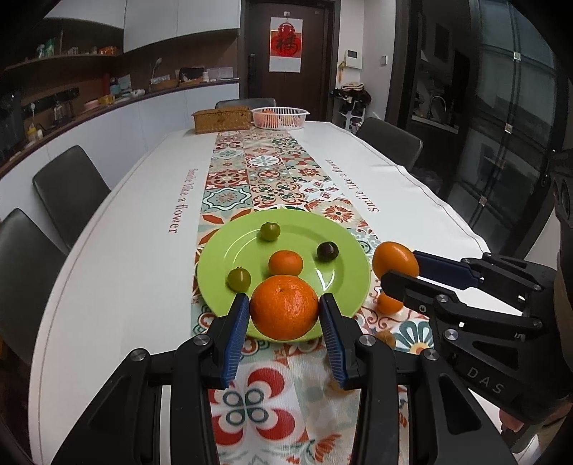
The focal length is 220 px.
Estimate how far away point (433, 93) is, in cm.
182.1
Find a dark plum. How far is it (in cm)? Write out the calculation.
Location: (328, 251)
Opposite edges: (316, 252), (338, 252)
Apparent span = 338 - 316 = 22 px
Actual span ≈ 2.9 cm
Depth = focal length × actual span / apparent span = 220 × 2.9 / 22 = 29.0 cm
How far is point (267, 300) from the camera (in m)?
0.115
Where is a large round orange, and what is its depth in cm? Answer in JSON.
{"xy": [285, 308], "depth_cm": 11.2}
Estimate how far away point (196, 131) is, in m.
0.843
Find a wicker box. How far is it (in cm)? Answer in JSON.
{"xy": [222, 120], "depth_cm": 83.1}
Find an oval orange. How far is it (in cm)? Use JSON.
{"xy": [395, 263], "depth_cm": 13.7}
